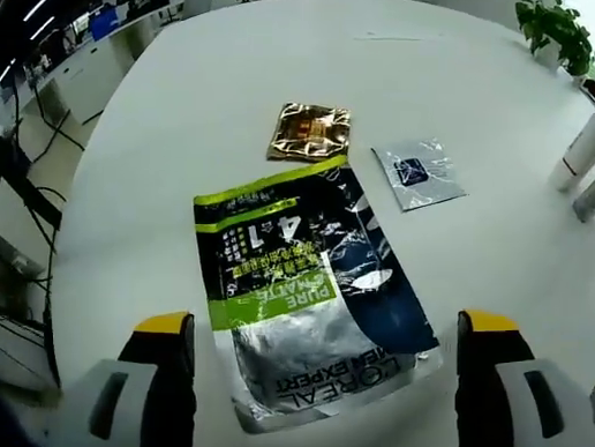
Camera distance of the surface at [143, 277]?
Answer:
Its depth is about 5.8 inches.
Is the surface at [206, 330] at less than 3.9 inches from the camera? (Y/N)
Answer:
N
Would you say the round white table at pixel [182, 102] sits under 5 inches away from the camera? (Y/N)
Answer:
N
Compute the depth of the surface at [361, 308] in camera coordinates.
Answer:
Roughly 5.0 inches.
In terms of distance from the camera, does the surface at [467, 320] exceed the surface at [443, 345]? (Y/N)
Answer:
N
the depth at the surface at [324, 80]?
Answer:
Depth: 9.6 inches.
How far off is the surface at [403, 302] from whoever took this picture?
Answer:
Its depth is about 5.0 inches.
